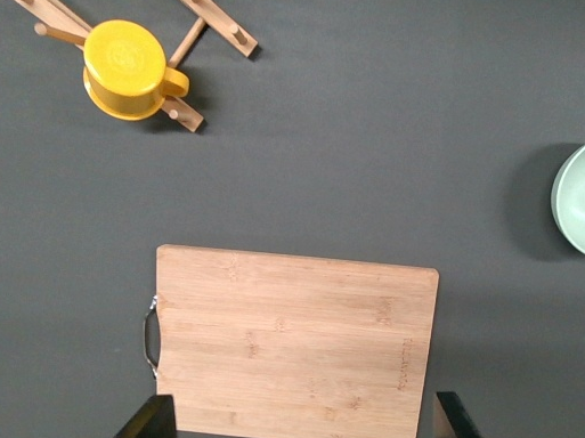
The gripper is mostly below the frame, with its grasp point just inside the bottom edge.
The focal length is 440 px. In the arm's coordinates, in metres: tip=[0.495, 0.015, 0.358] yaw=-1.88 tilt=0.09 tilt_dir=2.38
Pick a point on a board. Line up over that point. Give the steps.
Board: pixel (297, 346)
Where the gripper would land: (338, 254)
Offset right in the image ≈ -0.052 m
Offset up in the image ≈ -0.111 m
Image right, in the arm's axes = (cos(yaw), sin(yaw)) = (cos(-1.88), sin(-1.88)) = (-0.304, -0.953)
Image up, in the arm's axes = (-sin(yaw), cos(yaw)) = (0.953, -0.304)
Move = offset right × image right + offset up × image up = -0.052 × (-0.304, -0.953) + (-0.111) × (0.953, -0.304) = (-0.090, 0.083) m
Target = tip + move = (0.495, 0.015) + (-0.090, 0.083) = (0.405, 0.098) m
Length of the move = √((-0.090)² + 0.083²) = 0.122 m
Already lined up (within 0.02 m)? 0.122 ≥ 0.02, so no
